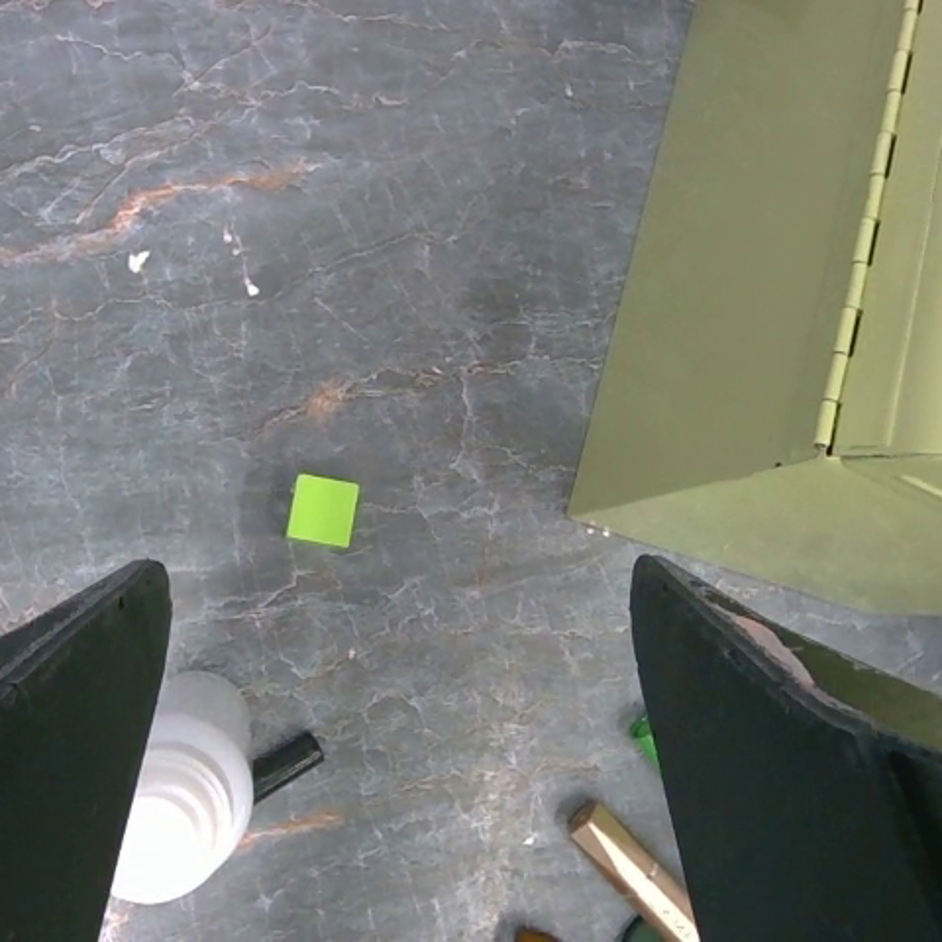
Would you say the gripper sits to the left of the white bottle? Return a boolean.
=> False
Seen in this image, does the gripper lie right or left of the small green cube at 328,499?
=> right
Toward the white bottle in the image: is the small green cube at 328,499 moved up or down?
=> down
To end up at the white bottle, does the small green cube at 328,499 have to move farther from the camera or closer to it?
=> closer
